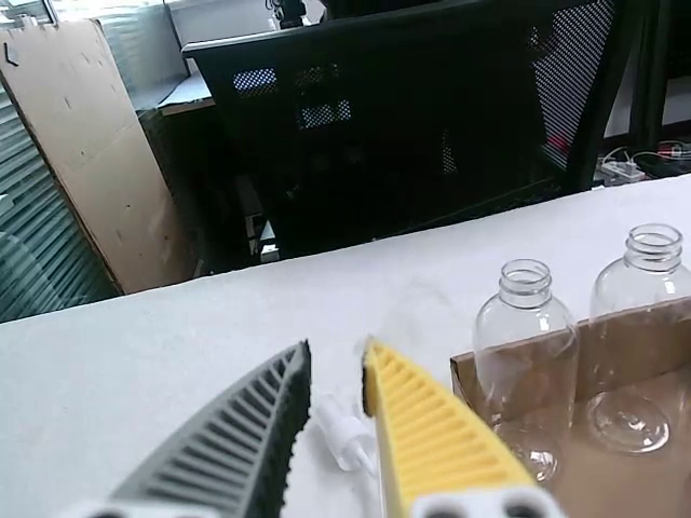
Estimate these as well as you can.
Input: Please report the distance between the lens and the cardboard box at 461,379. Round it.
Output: Somewhere near 24 centimetres.
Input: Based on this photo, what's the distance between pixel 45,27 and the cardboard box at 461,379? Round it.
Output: 117 centimetres or so.
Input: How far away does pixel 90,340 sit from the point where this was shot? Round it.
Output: Pixel 90,340 sits about 42 centimetres away.
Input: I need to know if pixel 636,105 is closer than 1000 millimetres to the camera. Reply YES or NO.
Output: NO
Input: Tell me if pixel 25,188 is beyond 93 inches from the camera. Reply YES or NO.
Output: NO
